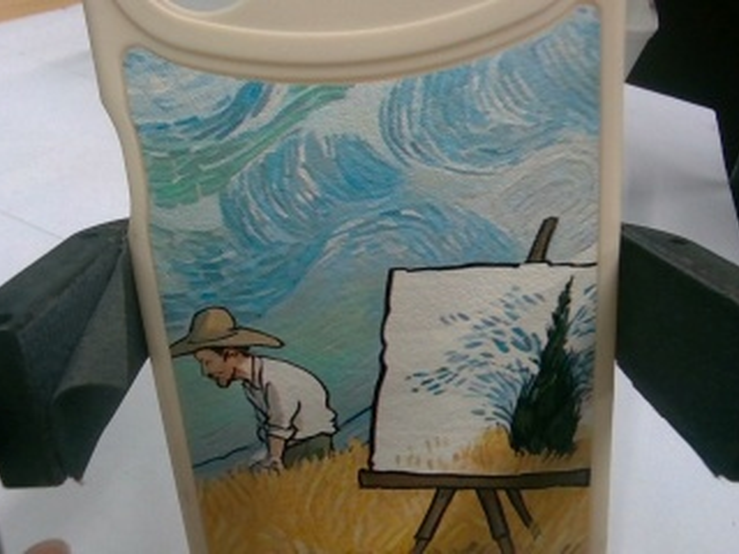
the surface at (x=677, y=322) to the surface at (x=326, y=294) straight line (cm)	5
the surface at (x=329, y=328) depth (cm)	8
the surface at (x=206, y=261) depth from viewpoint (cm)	8
